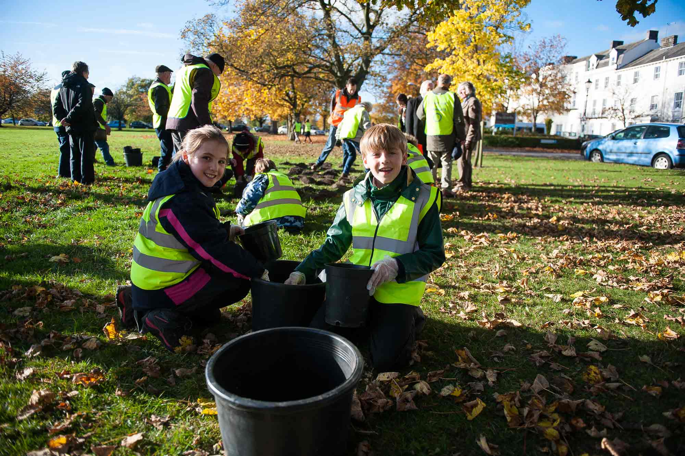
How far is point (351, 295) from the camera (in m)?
2.596
